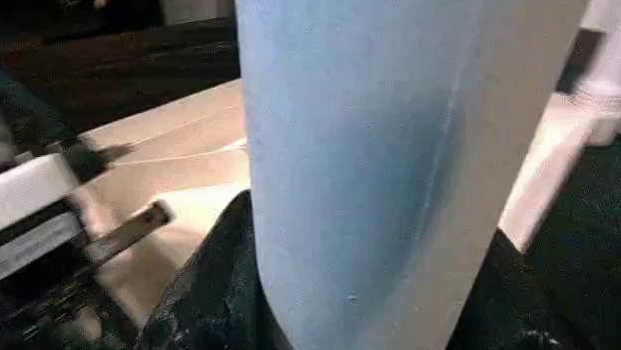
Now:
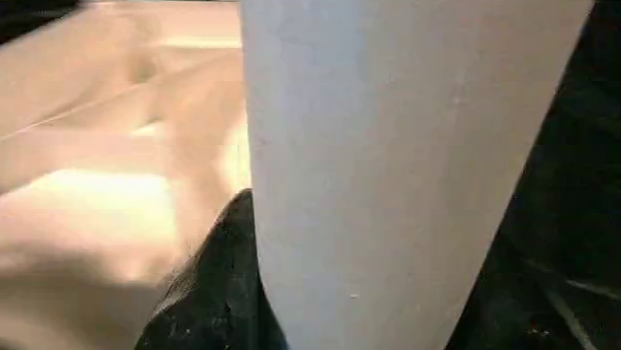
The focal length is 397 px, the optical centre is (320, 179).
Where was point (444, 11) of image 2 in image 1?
out of view
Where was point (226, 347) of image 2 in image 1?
on the gripper
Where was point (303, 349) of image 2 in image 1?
moved
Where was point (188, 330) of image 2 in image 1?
on the gripper
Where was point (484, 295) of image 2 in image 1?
on the gripper
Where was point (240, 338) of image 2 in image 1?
on the gripper
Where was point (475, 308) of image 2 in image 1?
on the gripper
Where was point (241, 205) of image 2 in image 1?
on the gripper
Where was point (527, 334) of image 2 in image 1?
on the gripper
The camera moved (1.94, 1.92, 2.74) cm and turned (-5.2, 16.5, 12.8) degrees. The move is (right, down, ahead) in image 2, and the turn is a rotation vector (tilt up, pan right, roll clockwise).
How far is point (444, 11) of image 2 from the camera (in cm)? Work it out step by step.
Match in image 1: out of view, so can't triangulate
Depth by eye ≈ 4.2 cm
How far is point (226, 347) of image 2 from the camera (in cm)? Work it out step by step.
Match in image 1: it moves with the camera, so can't triangulate
Depth by eye ≈ 6.3 cm
